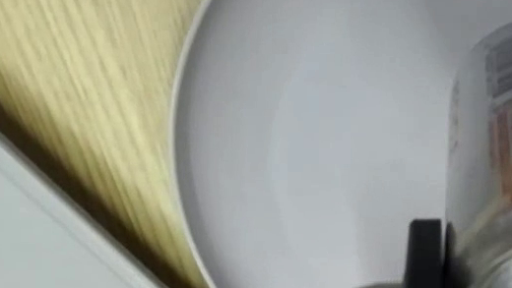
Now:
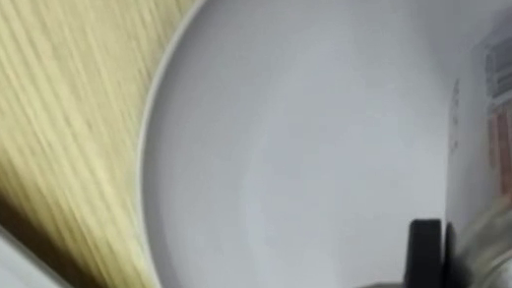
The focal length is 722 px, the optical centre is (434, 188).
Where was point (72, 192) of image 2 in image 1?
[104, 136]
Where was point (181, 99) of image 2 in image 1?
[214, 48]
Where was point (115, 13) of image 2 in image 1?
out of view
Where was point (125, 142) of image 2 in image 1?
[158, 88]
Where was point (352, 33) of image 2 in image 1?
out of view
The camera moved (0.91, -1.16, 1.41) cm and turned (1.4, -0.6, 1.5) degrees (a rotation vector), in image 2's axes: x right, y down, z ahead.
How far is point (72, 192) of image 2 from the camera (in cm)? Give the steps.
Match in image 1: (104, 136)
Lens distortion: small
With the camera's turn undone = (104, 136) rotated by (-1.4, 0.6, -1.5) degrees = (113, 162)
Shift in x = 113 - 72 = 41 px
Pixels from centre = 113 - 434 = -321 px
Depth = (focal length * move right - pixels from centre * move ahead) / shift = (722 * 0.91 - (-321) * 1.41) / 41 = (657.02 - (-452.61)) / 41 = 1109.63 / 41 = 27.1 cm
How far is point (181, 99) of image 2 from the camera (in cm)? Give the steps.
Match in image 1: (214, 48)
Lens distortion: small
With the camera's turn undone = (214, 48) rotated by (-1.4, 0.6, -1.5) degrees = (220, 72)
Shift in x = 220 - 181 = 39 px
Pixels from centre = 220 - 434 = -214 px
Depth = (focal length * move right - pixels from centre * move ahead) / shift = (722 * 0.91 - (-214) * 1.41) / 39 = (657.02 - (-301.74)) / 39 = 958.76 / 39 = 24.6 cm
